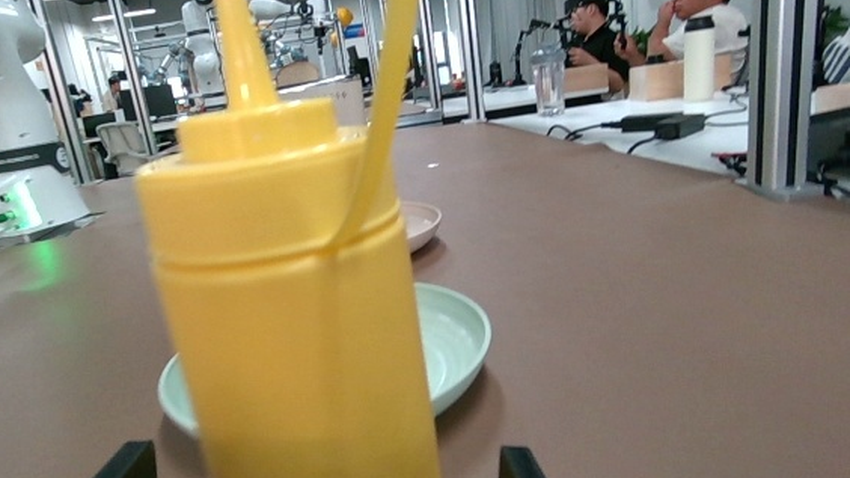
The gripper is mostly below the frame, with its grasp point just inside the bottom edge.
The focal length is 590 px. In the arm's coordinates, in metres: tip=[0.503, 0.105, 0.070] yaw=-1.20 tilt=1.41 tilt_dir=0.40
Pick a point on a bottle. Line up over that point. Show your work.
Bottle: pixel (296, 333)
Where the gripper would land: (333, 457)
Gap right in the image ≈ 0.004 m
Gap up in the image ≈ -0.032 m (measured parallel to the ground, though from here the point appears above the landing spot)
Image right, in the arm's axes = (cos(yaw), sin(yaw)) = (cos(-1.20), sin(-1.20)) = (0.362, -0.932)
Image up, in the arm's axes = (-sin(yaw), cos(yaw)) = (0.932, 0.362)
Move = gap right × image right + gap up × image up = 0.004 × (0.362, -0.932) + (-0.032) × (0.932, 0.362) = (-0.028, -0.015) m
New position = tip + move = (0.503, 0.105) + (-0.028, -0.015) = (0.475, 0.090) m
Length of the move = √((-0.028)² + (-0.015)²) = 0.032 m
Lined up before moving (within 0.02 m)? 0.032 ≥ 0.02, so no
